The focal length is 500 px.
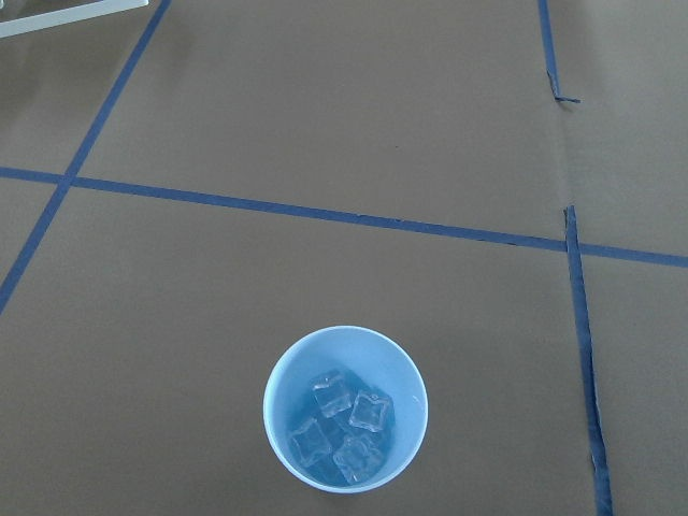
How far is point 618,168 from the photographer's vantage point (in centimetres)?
43.0

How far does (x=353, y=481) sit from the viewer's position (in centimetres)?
27.2

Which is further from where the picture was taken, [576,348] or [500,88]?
[500,88]

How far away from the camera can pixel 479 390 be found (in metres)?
0.33

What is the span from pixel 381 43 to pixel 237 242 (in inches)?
10.56

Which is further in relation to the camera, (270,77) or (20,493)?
(270,77)

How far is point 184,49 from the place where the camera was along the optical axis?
48.7cm

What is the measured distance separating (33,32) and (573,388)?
0.58 meters

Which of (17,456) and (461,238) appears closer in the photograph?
(17,456)

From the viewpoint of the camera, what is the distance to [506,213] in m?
0.40

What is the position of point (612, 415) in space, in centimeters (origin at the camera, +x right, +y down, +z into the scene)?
(17.2, 9.9, 32.1)

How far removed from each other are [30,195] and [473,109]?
38.2 cm

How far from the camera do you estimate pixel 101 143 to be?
421 mm

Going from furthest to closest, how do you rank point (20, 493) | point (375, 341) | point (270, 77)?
point (270, 77) → point (20, 493) → point (375, 341)

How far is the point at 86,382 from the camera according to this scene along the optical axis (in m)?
0.32

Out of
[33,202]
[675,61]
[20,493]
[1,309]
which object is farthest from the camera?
[675,61]

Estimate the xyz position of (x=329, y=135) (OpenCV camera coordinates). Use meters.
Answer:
(-0.013, -0.109, 0.436)

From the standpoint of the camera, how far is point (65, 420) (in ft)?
1.00

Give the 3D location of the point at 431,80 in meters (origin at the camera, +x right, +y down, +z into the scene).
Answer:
(0.083, -0.173, 0.478)

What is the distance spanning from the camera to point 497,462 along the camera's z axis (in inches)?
11.94

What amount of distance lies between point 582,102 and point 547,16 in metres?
0.13

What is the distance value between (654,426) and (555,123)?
269 millimetres

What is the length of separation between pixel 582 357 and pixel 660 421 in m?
0.06
